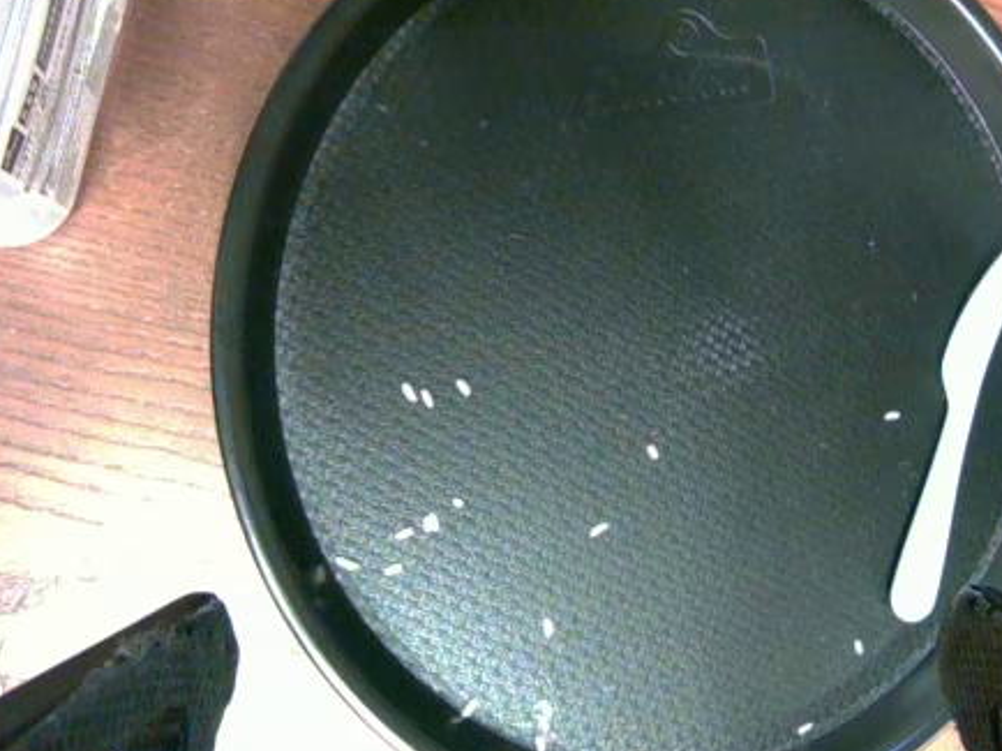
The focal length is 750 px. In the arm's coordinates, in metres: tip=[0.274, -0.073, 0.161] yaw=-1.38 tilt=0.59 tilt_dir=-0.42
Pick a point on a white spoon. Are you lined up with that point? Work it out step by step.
White spoon: at (986, 308)
Where the gripper would land: (408, 472)
Offset right in the picture ≈ 0.248 m
Offset up in the picture ≈ 0.064 m
Picture right, in the arm's axes = (cos(yaw), sin(yaw)) = (cos(-1.38), sin(-1.38)) = (0.190, -0.982)
Picture up, in the arm's axes = (-sin(yaw), cos(yaw)) = (0.982, 0.190)
Move = offset right · picture right + offset up · picture up = 0.248 · (0.190, -0.982) + 0.064 · (0.982, 0.190) = (0.110, -0.231) m
Target = tip + move = (0.274, -0.073) + (0.110, -0.231) = (0.384, -0.304) m
Distance to move = √(0.110² + (-0.231)²) = 0.256 m
Lined up (within 0.02 m)? 0.256 ≥ 0.02, so no
